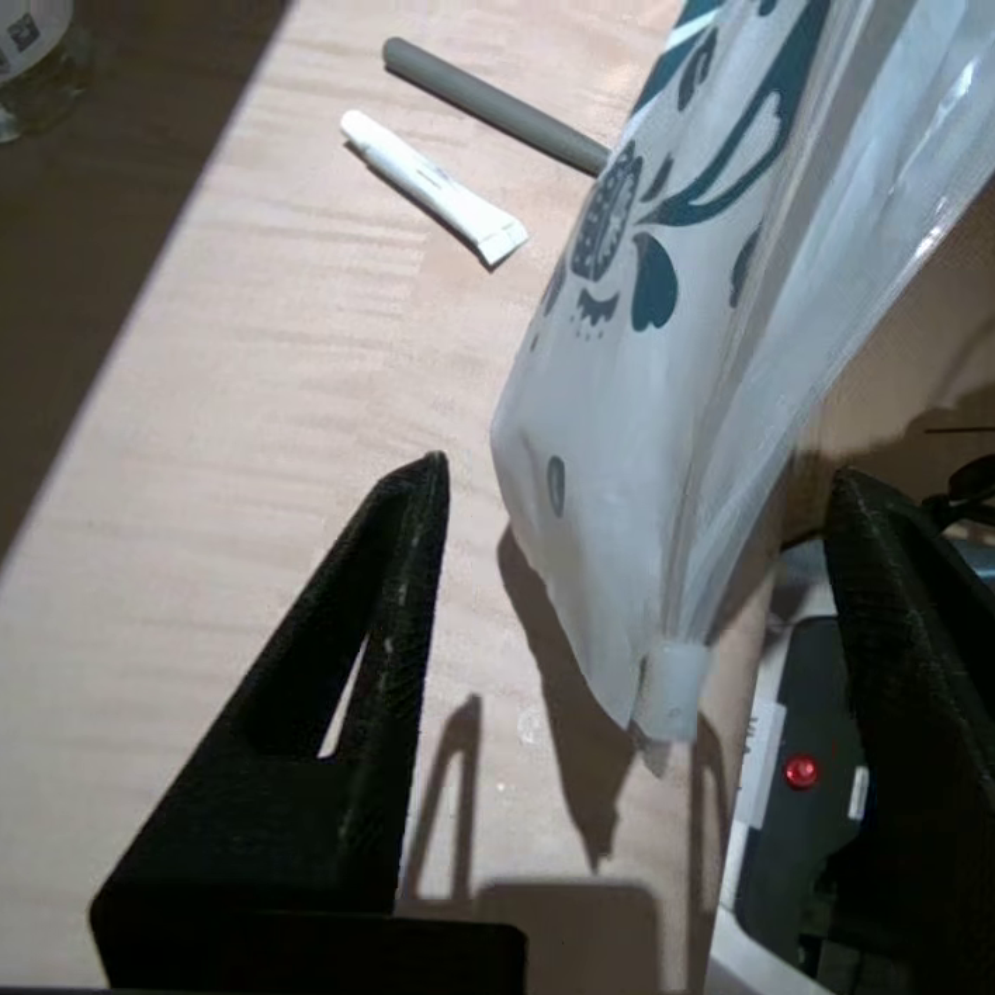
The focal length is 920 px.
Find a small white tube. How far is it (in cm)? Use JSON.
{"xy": [471, 215], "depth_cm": 29.4}
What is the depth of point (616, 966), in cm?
22.4
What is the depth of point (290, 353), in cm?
27.8
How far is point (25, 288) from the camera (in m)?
0.28
